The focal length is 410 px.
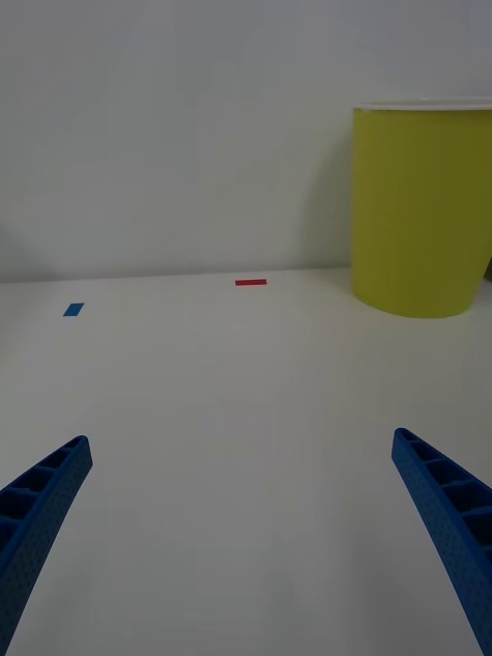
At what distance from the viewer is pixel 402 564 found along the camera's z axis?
23.4 cm

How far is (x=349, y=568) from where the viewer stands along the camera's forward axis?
23.3 cm

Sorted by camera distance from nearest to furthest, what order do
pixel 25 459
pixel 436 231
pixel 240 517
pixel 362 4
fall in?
pixel 240 517 → pixel 25 459 → pixel 436 231 → pixel 362 4

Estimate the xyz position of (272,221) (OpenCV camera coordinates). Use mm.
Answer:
(40, -161, 612)

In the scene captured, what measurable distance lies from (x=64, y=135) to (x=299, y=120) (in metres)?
0.32

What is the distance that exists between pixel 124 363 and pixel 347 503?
10.32 inches

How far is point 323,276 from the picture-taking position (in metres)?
0.62

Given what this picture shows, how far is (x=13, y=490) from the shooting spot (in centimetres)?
12.2

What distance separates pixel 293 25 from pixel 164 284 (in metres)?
0.37

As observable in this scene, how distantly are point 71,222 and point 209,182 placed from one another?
0.21 meters

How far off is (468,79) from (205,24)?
0.35 metres

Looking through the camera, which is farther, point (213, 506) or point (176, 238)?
point (176, 238)

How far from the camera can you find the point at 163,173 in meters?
0.57

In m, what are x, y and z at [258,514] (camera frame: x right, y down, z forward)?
(0.008, 0.122, 0.265)

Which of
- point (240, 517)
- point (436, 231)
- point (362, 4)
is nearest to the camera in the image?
point (240, 517)

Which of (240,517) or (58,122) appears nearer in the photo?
(240,517)

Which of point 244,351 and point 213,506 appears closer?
point 213,506

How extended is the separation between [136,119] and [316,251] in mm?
317

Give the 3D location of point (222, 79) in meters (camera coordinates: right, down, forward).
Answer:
(-0.030, -0.318, 0.517)

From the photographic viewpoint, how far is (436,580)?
8.87 inches

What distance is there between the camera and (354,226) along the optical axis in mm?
504

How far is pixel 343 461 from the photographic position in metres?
0.30

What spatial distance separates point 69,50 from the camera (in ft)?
1.63
